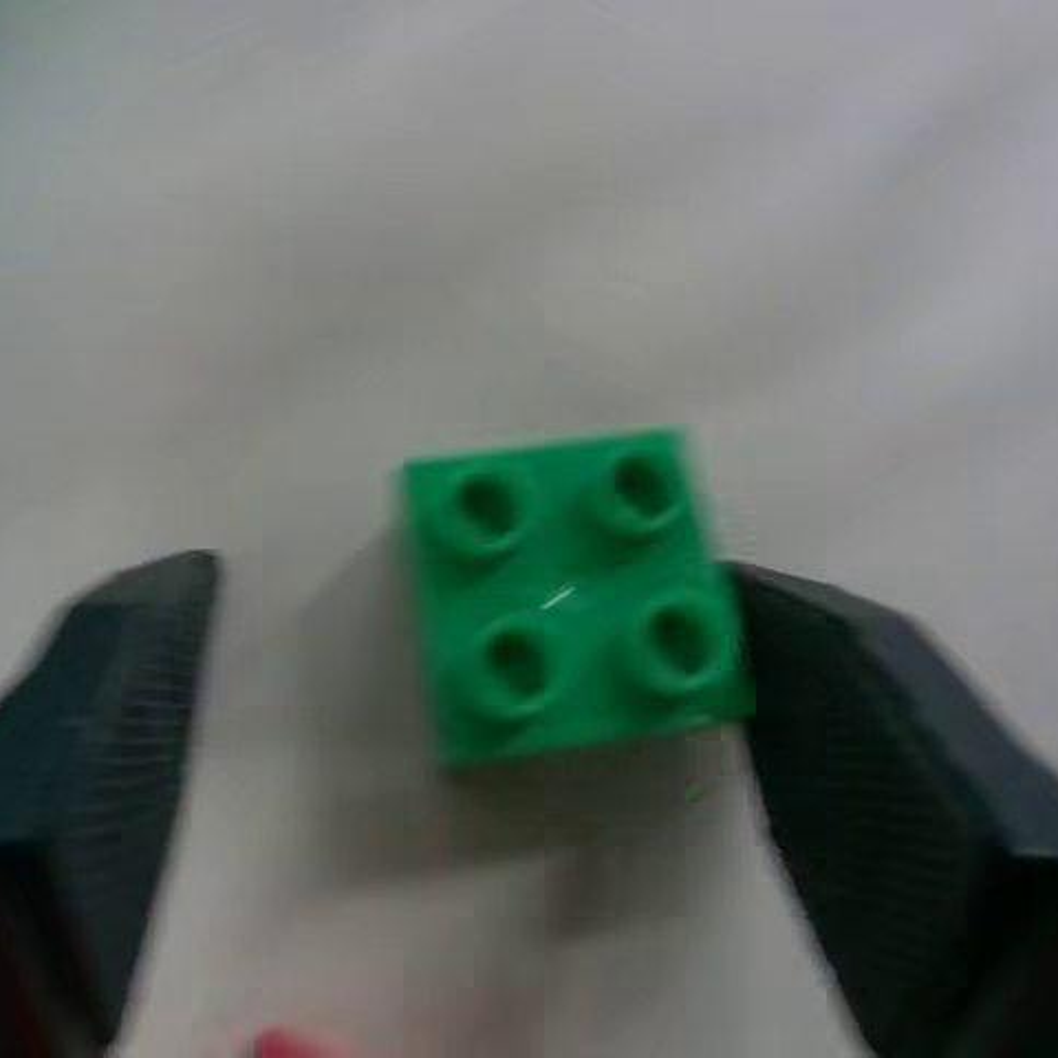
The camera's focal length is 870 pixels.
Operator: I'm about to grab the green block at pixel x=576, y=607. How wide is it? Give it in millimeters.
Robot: 32
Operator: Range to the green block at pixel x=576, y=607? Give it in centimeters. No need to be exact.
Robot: 9
